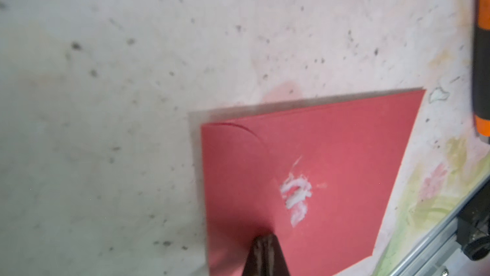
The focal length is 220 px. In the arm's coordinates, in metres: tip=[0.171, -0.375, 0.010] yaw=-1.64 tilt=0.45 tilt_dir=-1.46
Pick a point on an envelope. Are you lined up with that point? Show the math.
Envelope: pixel (300, 169)
Spot straight below the gripper: (262, 244)
Gap right in the picture ≈ 0.017 m
Gap up in the picture ≈ 0.032 m
Picture right, in the arm's axes = (cos(yaw), sin(yaw)) = (cos(-1.64), sin(-1.64)) = (-0.069, -0.998)
Picture up, in the arm's axes = (-sin(yaw), cos(yaw)) = (0.998, -0.069)
Move = gap right × picture right + gap up × picture up = 0.017 × (-0.069, -0.998) + 0.032 × (0.998, -0.069) = (0.031, -0.019) m
Goal = tip + move = (0.171, -0.375) + (0.031, -0.019) = (0.202, -0.394) m
Length of the move = √(0.031² + (-0.019)²) = 0.036 m
Lined up (within 0.02 m)? 0.036 ≥ 0.02, so no
